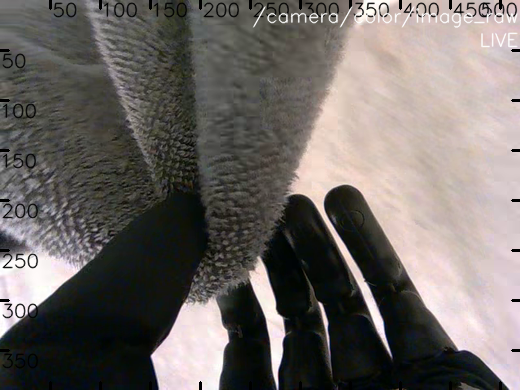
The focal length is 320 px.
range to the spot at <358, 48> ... 648 millimeters.
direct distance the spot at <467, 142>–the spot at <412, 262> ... 247 millimeters.
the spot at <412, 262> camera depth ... 635 millimeters.
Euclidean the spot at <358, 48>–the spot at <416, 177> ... 287 millimeters.
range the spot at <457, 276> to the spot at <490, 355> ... 145 millimeters.
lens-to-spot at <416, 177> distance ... 613 millimeters.
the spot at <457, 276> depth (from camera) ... 592 millimeters.
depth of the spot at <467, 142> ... 560 millimeters.
